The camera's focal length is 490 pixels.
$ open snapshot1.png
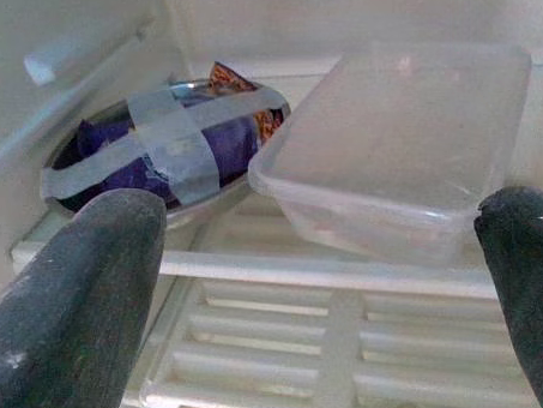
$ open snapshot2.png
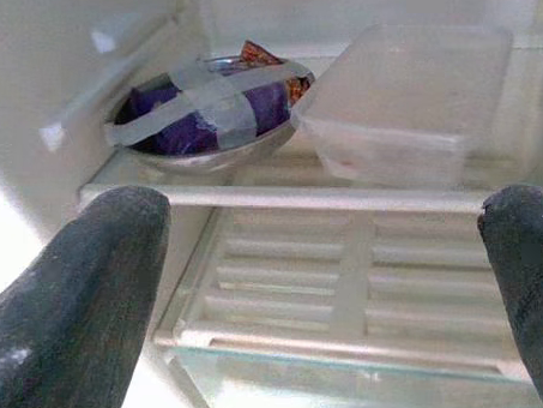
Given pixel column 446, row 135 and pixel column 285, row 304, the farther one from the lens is pixel column 285, row 304.
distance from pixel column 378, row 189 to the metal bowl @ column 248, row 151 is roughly 8.5 centimeters
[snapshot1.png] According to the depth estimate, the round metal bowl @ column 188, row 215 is 24.9 centimeters from the camera.
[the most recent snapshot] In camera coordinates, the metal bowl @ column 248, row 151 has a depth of 31.1 centimeters.
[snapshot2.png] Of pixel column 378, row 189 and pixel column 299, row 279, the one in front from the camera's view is pixel column 378, row 189.
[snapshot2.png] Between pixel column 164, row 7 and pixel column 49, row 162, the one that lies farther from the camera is pixel column 164, row 7.
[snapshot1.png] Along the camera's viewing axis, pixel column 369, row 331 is 36.4 centimeters out.
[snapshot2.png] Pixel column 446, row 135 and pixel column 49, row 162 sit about 25.0 centimeters from each other.
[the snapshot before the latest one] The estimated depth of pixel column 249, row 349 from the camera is 38.0 centimeters.
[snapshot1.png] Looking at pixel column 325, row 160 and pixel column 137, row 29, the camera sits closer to pixel column 325, row 160.
